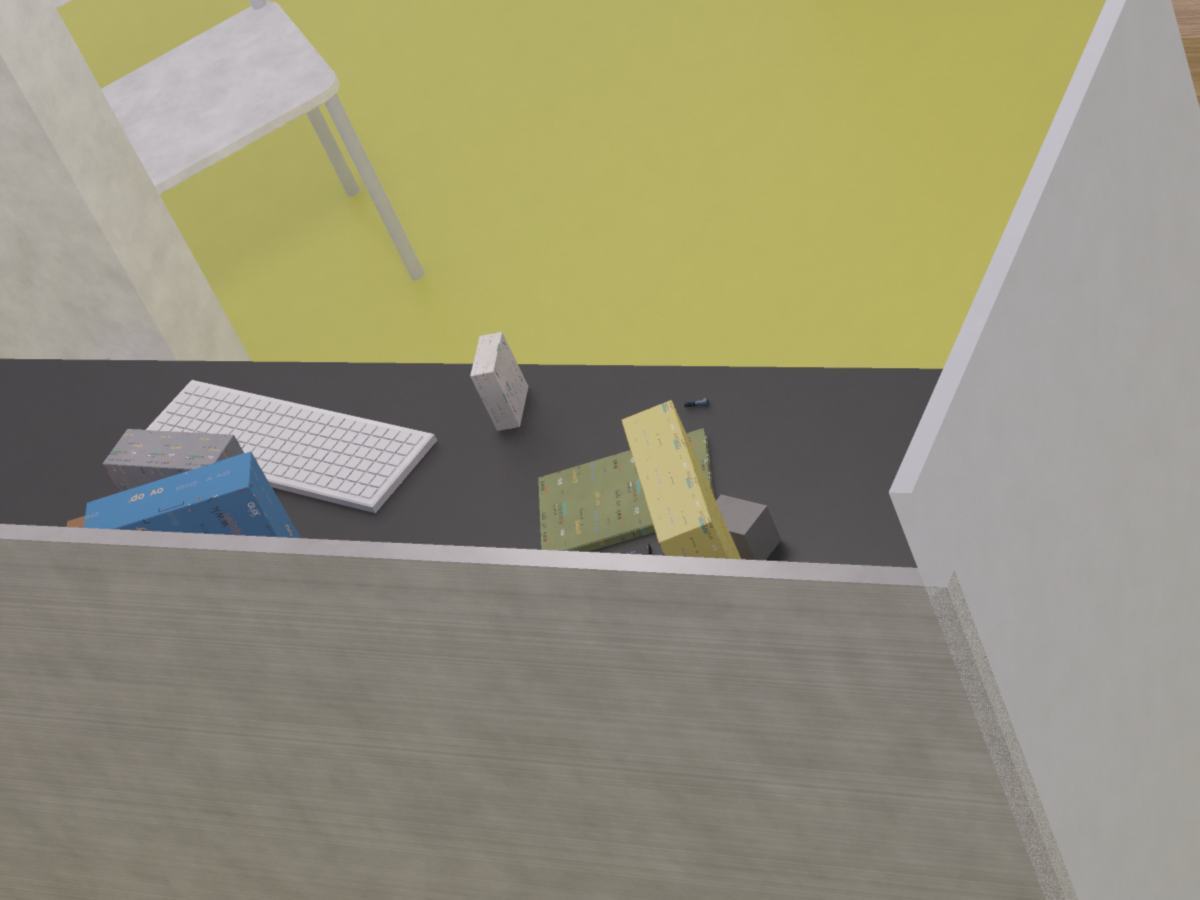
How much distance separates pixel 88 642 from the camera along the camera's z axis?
9.835 feet

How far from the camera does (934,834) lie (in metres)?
2.66

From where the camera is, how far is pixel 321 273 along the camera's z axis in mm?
5613

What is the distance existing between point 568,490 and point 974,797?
35.66 inches

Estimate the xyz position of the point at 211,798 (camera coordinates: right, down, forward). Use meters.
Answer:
(-0.420, 0.377, 3.133)

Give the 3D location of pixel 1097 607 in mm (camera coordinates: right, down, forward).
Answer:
(465, 147, 2712)

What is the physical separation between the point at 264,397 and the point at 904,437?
0.90 meters

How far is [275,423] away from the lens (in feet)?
12.04

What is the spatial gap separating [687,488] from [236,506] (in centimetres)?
54.6

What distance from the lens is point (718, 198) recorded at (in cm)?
534.2

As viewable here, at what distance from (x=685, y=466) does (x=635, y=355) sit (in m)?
2.20

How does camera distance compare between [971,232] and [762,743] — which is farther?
[971,232]

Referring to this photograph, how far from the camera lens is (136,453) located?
3.36 metres

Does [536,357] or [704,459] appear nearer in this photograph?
[704,459]

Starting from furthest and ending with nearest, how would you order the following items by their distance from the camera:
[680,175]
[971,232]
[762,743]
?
[680,175]
[971,232]
[762,743]

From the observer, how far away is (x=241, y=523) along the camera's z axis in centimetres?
314.2

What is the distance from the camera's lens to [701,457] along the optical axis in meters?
3.34
